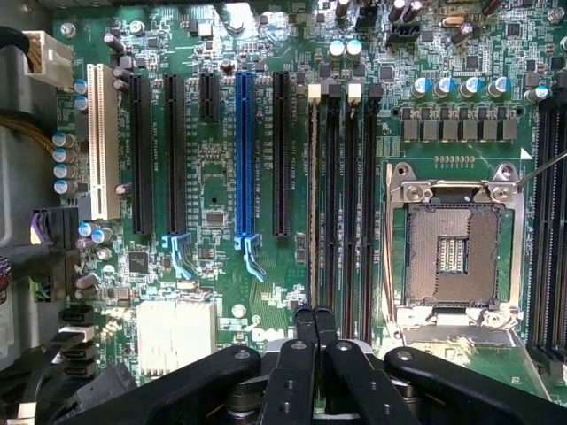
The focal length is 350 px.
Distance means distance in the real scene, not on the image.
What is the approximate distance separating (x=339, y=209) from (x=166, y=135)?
107 millimetres

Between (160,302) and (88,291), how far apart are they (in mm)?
45

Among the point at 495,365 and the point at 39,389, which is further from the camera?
the point at 495,365

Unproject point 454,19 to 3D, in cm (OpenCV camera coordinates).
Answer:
(9.2, -10.5, 18.5)

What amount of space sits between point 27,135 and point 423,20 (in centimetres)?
22.8

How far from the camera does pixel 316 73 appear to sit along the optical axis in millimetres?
195

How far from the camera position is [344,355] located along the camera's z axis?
104 mm

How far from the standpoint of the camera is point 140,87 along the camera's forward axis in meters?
0.194

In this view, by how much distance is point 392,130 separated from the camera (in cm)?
19.4

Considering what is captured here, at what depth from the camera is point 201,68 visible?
0.200 metres

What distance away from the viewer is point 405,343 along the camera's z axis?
19.3cm

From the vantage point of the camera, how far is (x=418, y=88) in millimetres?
184

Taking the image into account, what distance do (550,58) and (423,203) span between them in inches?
4.02

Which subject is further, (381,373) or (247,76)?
(247,76)

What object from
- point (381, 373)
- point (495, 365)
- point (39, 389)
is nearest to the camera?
point (381, 373)

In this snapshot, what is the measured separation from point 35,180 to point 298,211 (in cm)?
15.2

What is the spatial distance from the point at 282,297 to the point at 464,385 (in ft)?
0.418

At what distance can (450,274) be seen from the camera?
19.5 cm

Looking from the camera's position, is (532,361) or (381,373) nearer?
(381,373)

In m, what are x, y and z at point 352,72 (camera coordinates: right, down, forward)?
(0.039, -0.081, 0.194)

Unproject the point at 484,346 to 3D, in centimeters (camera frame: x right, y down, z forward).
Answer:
(11.5, 7.4, 19.7)

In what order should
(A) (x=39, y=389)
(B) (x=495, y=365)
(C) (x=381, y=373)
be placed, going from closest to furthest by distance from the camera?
(C) (x=381, y=373), (A) (x=39, y=389), (B) (x=495, y=365)

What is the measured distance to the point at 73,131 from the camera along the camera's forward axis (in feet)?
0.677
